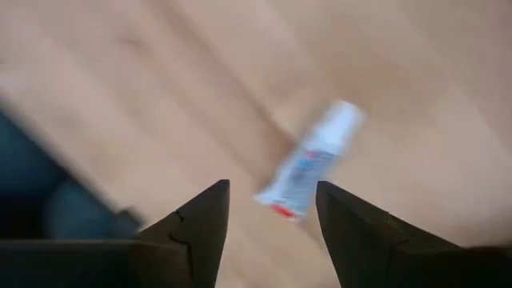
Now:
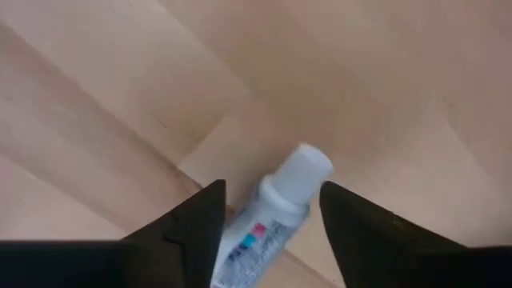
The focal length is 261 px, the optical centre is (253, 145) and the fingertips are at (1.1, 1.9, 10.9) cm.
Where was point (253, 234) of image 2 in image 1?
[306, 158]
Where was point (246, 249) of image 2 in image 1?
[301, 169]
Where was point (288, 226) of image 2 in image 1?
[334, 154]
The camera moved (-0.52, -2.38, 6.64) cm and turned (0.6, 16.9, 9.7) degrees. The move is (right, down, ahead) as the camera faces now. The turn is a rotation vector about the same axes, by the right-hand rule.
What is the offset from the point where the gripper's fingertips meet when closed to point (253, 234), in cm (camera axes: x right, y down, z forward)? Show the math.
In image 1: (306, 158)
Lens distortion: small
With the camera's turn undone = (306, 158) rotated by (-0.6, -16.9, -9.7) degrees = (230, 158)
Disparity in y = 158 - 234 = -76 px
Pixels from centre = 158 - 145 = 13 px
Depth = (focal length * move down - pixels from centre * move ahead) / disparity = (261 * (-2.38) - 13 * 6.64) / (-76) = (-621.18 - 86.32) / (-76) = -707.5 / (-76) = 9.3 cm
Right of the camera = (x - centre x) * depth / focal length = (253 - 253) * 9.3 / 261 = 0.0 cm
Down from the camera = (y - centre y) * depth / focal length = (234 - 145) * 9.3 / 261 = 3.2 cm
Offset = (right, down, depth) - fingertips = (0.0, 3.2, 9.3) - (1.1, 1.9, 10.9) = (-1.1, 1.3, -1.6) cm
Between the fingers? yes
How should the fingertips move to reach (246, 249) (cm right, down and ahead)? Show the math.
In image 1: (301, 169)
Lens distortion: small
With the camera's turn undone = (301, 169) rotated by (-0.6, -16.9, -9.7) degrees = (227, 170)
Disparity in y = 170 - 249 = -79 px
Pixels from centre = 170 - 145 = 25 px
Depth = (focal length * move down - pixels from centre * move ahead) / disparity = (261 * (-2.38) - 25 * 6.64) / (-79) = (-621.18 - 166) / (-79) = -787.18 / (-79) = 10.0 cm
Right of the camera = (x - centre x) * depth / focal length = (246 - 253) * 10.0 / 261 = -0.3 cm
Down from the camera = (y - centre y) * depth / focal length = (249 - 145) * 10.0 / 261 = 4.0 cm
Offset = (right, down, depth) - fingertips = (-0.3, 4.0, 10.0) - (1.1, 1.9, 10.9) = (-1.4, 2.1, -0.9) cm
Between the fingers? maybe
